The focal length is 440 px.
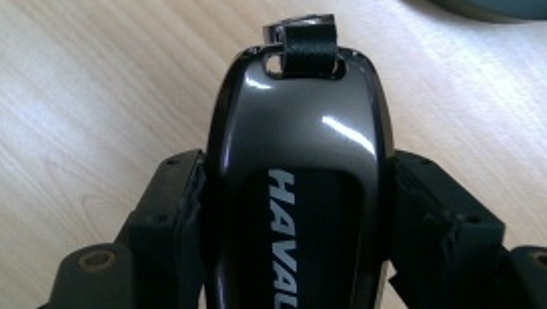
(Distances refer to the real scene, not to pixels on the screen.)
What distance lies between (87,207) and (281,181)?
19.4cm

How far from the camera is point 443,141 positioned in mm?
224

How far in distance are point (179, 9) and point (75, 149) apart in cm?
9.6

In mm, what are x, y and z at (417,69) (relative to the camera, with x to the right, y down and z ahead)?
(71, -42, 218)

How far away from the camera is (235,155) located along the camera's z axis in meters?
0.09

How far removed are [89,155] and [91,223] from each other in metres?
0.04

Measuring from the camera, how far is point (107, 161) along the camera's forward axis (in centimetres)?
23.7

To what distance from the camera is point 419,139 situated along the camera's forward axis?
0.737ft

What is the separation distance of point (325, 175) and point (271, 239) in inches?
0.65

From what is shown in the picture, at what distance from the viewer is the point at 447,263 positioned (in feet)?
0.24

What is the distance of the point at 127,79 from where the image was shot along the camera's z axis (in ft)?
0.74

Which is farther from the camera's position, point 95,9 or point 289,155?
point 95,9

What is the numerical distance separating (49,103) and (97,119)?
2.8 cm

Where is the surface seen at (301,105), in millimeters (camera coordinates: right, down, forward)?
(5, -9, 84)

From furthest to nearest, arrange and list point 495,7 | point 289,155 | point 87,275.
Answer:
point 495,7 → point 289,155 → point 87,275

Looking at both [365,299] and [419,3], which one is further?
[419,3]

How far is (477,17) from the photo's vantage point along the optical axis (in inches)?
8.12

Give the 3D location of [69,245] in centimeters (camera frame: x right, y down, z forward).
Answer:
(-12.0, 5.4, 24.9)

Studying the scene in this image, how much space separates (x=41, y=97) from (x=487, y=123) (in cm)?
23.5

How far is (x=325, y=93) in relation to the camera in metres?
0.08

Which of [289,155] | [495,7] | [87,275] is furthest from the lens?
[495,7]

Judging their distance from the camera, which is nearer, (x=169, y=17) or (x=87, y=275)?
(x=87, y=275)

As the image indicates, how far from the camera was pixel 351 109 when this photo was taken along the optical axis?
0.08 metres
